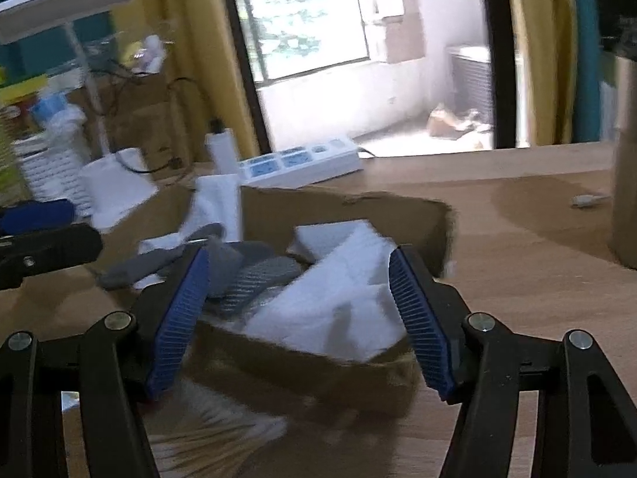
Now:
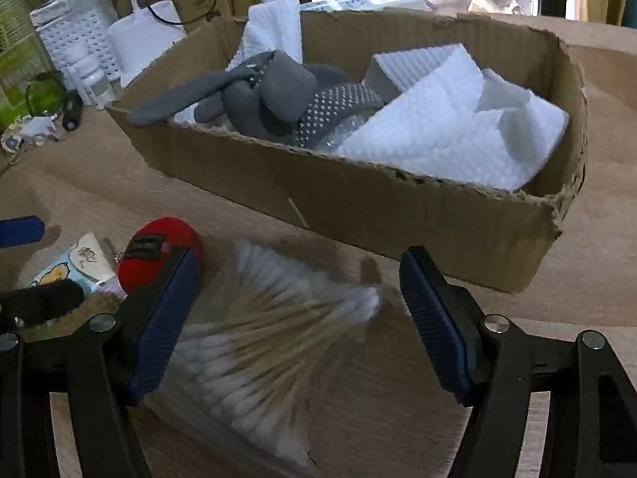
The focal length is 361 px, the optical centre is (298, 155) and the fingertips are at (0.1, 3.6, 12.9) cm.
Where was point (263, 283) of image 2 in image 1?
[199, 410]
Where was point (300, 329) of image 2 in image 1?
[224, 443]
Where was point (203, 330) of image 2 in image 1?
[155, 439]
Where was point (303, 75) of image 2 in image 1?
[233, 255]
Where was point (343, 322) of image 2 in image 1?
[258, 439]
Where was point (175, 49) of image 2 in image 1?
[137, 210]
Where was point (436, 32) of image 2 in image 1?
[345, 208]
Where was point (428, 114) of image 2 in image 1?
[328, 287]
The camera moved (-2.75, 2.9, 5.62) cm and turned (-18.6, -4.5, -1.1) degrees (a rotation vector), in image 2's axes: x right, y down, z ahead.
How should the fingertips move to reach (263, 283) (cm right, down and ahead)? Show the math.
Same point in image 1: (199, 410)
Lens distortion: too large to triangulate
Depth ~ 13.4 cm
Right of the camera ~ -1.4 cm
Down from the camera ~ 5.0 cm
Offset = (right, down, depth) - fingertips = (-1.4, 5.0, 13.4) - (0.1, 3.6, 12.9) = (-1.5, 1.4, 0.5) cm
Between the fingers? maybe
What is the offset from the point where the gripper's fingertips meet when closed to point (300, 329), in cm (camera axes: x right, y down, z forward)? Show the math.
Same point in image 1: (224, 443)
Lens distortion: too large to triangulate
Depth ~ 12.0 cm
Right of the camera ~ 0.1 cm
Down from the camera ~ 6.3 cm
Offset = (right, down, depth) - fingertips = (0.1, 6.3, 12.0) - (0.1, 3.6, 12.9) = (0.0, 2.7, -0.9) cm
Between the fingers? no
